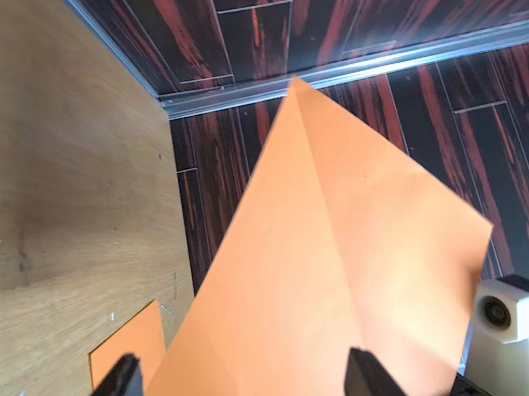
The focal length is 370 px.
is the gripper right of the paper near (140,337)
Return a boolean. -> True
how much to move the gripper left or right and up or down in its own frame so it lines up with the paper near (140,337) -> Left 11.5 cm / down 27.8 cm
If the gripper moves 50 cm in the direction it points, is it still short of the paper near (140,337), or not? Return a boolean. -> False
